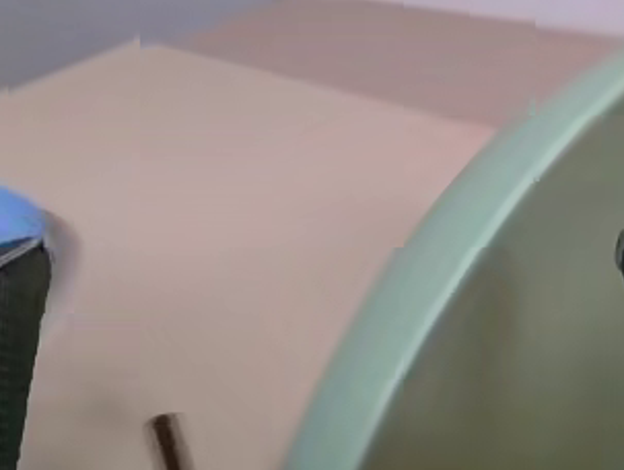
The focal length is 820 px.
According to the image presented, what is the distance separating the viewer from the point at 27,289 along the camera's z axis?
0.303 feet

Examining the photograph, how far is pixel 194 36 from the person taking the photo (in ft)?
2.623

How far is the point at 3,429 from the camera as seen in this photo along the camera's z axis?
8.2 centimetres

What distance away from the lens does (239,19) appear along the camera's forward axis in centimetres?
82.5

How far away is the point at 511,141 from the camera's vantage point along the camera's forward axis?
0.103 metres

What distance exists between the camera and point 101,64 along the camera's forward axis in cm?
76.7
